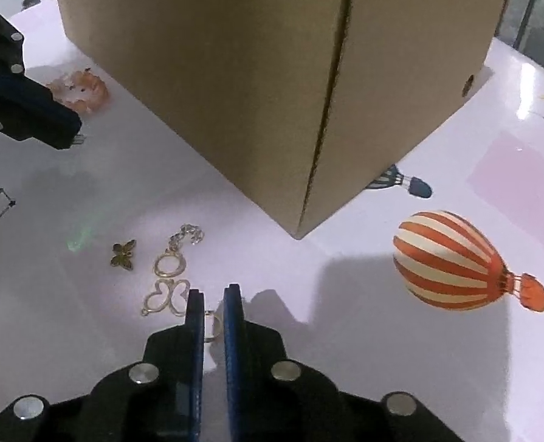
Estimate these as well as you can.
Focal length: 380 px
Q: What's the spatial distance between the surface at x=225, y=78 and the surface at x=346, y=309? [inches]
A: Somewhere around 4.2 in.
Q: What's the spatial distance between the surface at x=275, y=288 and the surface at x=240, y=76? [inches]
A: Somewhere around 3.4 in.
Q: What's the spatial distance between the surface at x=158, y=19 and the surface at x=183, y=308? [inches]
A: Somewhere around 5.1 in.
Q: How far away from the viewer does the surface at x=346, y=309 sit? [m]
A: Somewhere near 0.152 m.
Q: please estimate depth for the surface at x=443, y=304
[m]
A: Looks like 0.157 m.
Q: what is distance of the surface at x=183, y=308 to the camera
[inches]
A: Looks like 5.7 in.
